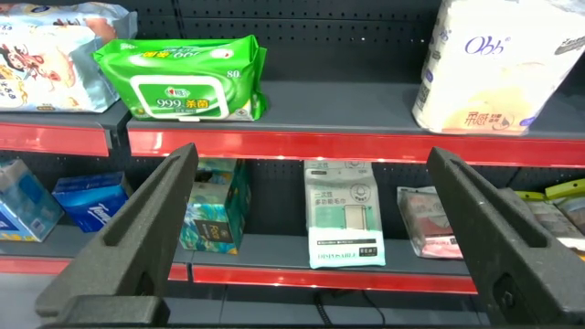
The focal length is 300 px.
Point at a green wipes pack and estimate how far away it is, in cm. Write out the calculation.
Position in the image: (187, 80)
Opposite edges: (111, 80), (259, 78)
Apparent span = sqrt((259 - 111)**2 + (80 - 78)**2) = 148 px
Actual span ~ 18.0 cm
Depth = focal length * actual span / apparent span = 300 * 18.0 / 148 = 36.5 cm
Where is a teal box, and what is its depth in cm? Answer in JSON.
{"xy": [218, 205], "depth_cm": 57.9}
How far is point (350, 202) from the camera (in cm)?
70.5
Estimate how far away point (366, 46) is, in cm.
61.9
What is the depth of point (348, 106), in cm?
46.3
